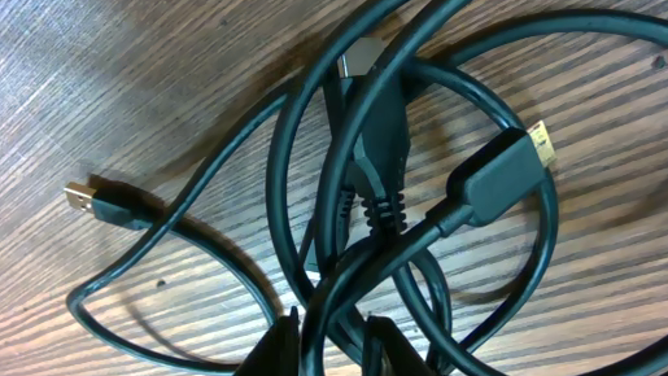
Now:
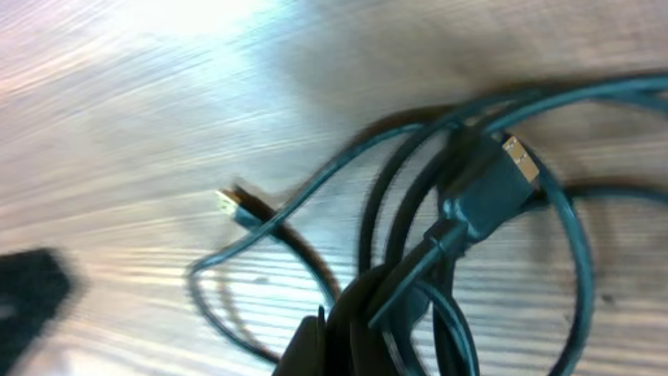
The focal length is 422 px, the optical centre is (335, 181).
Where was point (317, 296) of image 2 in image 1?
[226, 279]
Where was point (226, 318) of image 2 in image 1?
[153, 343]
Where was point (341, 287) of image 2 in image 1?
[249, 254]
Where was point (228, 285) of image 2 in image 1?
[136, 305]
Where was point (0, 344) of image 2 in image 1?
moved
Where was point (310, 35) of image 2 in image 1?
out of view
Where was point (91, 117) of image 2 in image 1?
out of view
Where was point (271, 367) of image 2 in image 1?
out of view
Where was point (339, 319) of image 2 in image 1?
on the gripper
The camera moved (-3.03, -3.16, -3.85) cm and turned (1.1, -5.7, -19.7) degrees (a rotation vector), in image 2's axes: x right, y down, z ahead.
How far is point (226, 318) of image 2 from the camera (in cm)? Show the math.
In image 1: (153, 343)
Lens distortion: small
Without the rotation = (153, 343) rotated by (-1.1, 5.7, 19.7) degrees = (156, 284)
Parallax in x = 156 - 226 = -70 px
Pixels from centre = 156 - 335 = -179 px
Depth = (focal length * move right - pixels from centre * move ahead) / parallax = (422 * (-3.03) - (-179) * (-3.85)) / (-70) = (-1278.66 - 689.15) / (-70) = -1967.81 / (-70) = 28.1 cm
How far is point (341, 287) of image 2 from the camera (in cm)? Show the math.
In image 1: (249, 254)
Lens distortion: small
Without the rotation = (249, 254) rotated by (-1.1, 5.7, 19.7) degrees = (271, 235)
Parallax in x = 271 - 341 = -70 px
Pixels from centre = 271 - 335 = -64 px
Depth = (focal length * move right - pixels from centre * move ahead) / parallax = (422 * (-3.03) - (-64) * (-3.85)) / (-70) = (-1278.66 - 246.4) / (-70) = -1525.06 / (-70) = 21.8 cm
